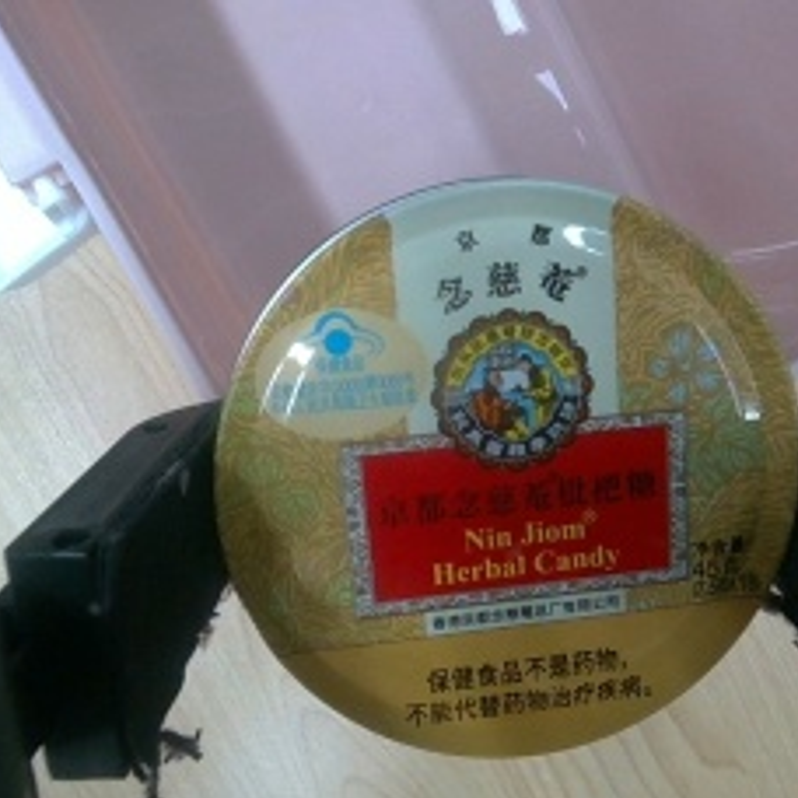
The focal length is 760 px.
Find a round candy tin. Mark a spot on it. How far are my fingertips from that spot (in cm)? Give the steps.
Where the fingertips would meet: pixel (481, 478), depth ≈ 11.2 cm
Round candy tin: pixel (509, 439), depth ≈ 8.1 cm
Ahead = object depth − fingertip depth = 8.1 − 11.2 = -3.1 cm
Right of the fingertips ≈ 0.0 cm
Down from the fingertips ≈ -0.6 cm
Distance = √(ahead² + right² + down²) = √((-3.1)² + 0.0² + (-0.6)²) = 3.2 cm
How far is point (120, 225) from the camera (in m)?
0.122
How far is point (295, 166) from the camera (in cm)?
24.5
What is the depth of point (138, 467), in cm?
8.0
